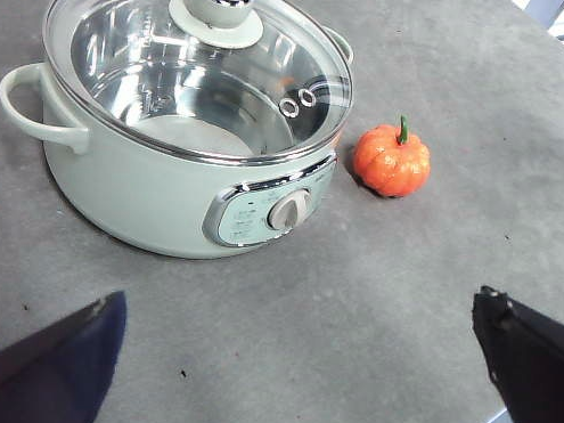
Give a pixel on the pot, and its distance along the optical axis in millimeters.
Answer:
(147, 184), 362 millimeters

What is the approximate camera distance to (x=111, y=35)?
440mm

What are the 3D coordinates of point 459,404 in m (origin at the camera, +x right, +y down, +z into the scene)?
(0.149, 0.162, 0.433)

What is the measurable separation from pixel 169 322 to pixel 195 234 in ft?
0.246

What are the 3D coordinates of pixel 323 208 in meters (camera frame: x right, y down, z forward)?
(0.042, -0.004, 0.530)

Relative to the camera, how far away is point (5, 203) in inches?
17.24

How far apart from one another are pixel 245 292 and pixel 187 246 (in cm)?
7.0

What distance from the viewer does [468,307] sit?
19.73 inches

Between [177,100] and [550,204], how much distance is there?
0.468 m

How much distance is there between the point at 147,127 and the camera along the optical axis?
1.694 ft

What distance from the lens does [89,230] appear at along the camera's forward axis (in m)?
0.443

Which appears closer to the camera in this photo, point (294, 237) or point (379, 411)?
point (379, 411)

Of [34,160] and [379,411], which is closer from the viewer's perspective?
[379,411]

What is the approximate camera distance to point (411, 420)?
414 millimetres

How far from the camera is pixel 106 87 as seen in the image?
45.9cm

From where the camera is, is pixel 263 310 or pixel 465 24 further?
pixel 465 24

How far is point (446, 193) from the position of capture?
23.59 inches

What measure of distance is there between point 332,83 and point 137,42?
6.95 inches
